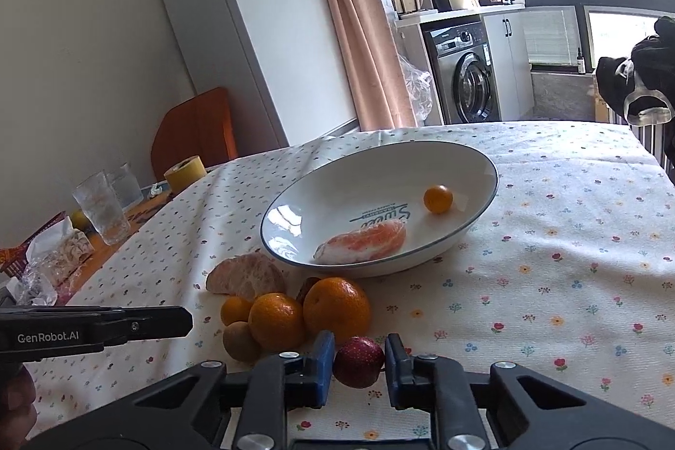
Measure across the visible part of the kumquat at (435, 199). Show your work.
Physical span ≈ 2.6 cm
Opposite edges: (423, 199), (453, 199)
Span in pixels = 453 - 423 = 30 px
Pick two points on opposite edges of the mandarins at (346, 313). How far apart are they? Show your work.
Physical span ≈ 4.3 cm
Opposite edges: (304, 298), (371, 322)
Span in pixels = sqrt((371 - 304)^2 + (322 - 298)^2) = 71 px
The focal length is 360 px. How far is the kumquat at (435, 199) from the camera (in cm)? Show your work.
Distance from the camera = focal length * physical span / span in pixels = 360 * 2.6 / 30 = 31.2 cm
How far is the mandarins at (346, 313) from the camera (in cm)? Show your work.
Distance from the camera = focal length * physical span / span in pixels = 360 * 4.3 / 71 = 21.8 cm
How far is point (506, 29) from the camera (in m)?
1.897
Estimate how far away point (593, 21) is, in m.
1.749
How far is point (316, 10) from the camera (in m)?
1.038
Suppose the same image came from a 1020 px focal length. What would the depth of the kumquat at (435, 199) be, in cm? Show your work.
Distance from the camera = focal length * physical span / span in pixels = 1020 * 2.6 / 30 = 88.4 cm
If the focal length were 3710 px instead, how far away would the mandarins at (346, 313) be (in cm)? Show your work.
Distance from the camera = focal length * physical span / span in pixels = 3710 * 4.3 / 71 = 224.7 cm
